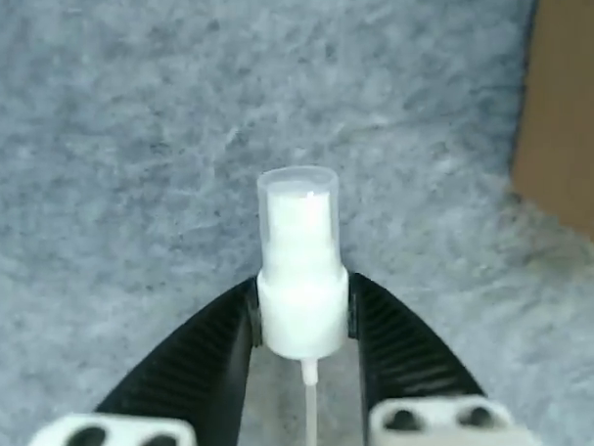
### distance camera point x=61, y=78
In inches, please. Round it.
I'd say 4 inches.

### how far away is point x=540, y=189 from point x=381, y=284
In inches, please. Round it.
My estimate is 2 inches.

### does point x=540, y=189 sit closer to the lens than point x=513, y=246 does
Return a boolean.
true

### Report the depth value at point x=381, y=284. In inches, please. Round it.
5 inches or so.

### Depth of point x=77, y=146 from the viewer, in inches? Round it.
Maybe 4 inches.

